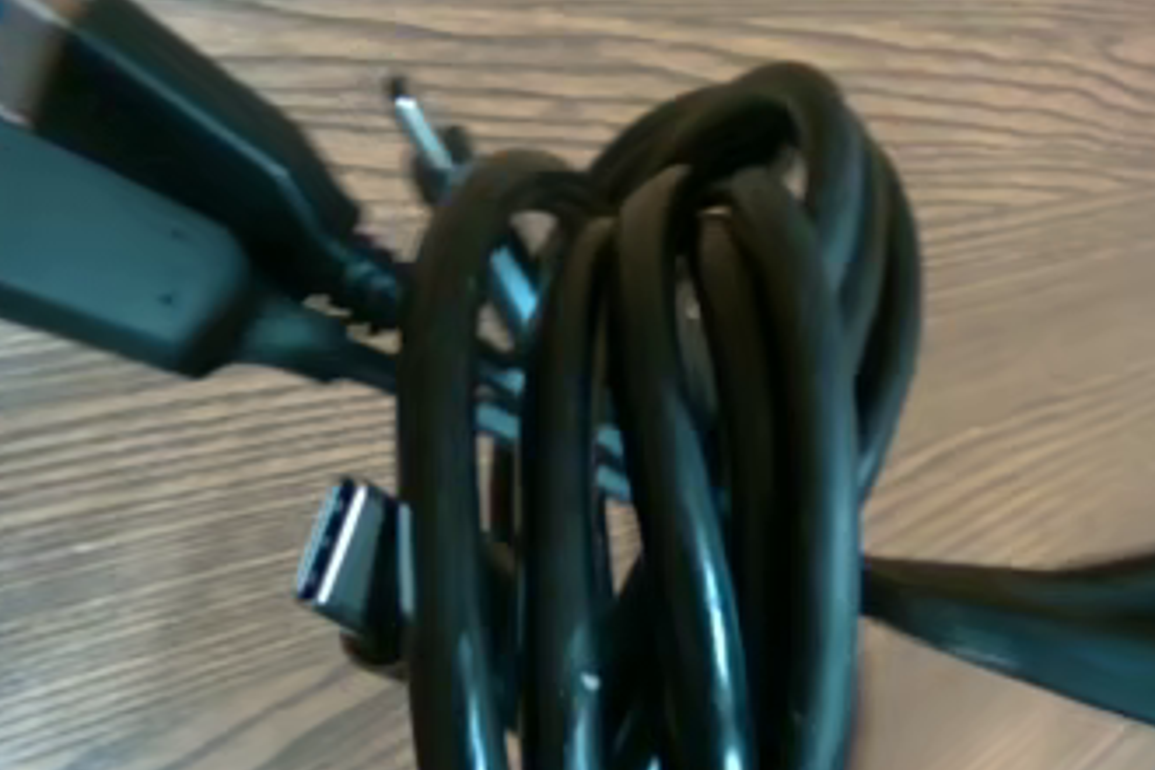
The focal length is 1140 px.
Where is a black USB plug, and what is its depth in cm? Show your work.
Location: (68, 54)
Edge pixels: (121, 174), (198, 52)
Span in the image = √((198 − 121)² + (174 − 52)²) = 144 px
Real span ≈ 1.2 cm
Depth = focal length × real span ÷ span in the image = 1140 × 1.2 ÷ 144 = 9.5 cm
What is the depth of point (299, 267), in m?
0.10
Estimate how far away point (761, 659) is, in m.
0.08
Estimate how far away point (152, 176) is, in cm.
9.7
